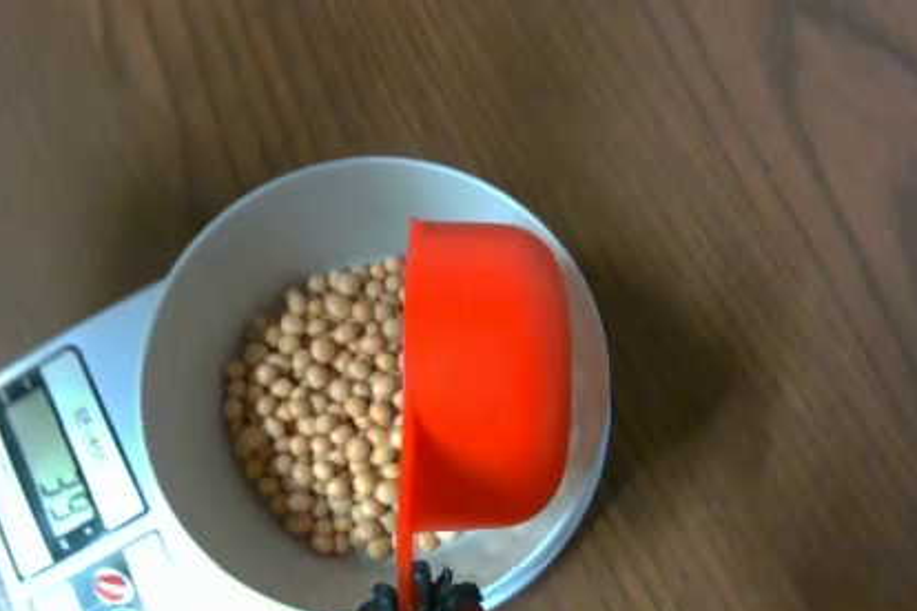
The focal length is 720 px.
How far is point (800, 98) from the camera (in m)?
0.27
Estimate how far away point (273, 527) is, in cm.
20.7
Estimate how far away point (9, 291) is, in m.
0.28
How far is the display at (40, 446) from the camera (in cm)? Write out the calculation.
Actual span ~ 5.2 cm
Endpoints: (20, 398), (76, 529)
Span in pixels = sqrt((76 - 20)**2 + (529 - 398)**2) = 142 px
Depth = focal length * actual span / span in pixels = 720 * 5.2 / 142 = 26.4 cm
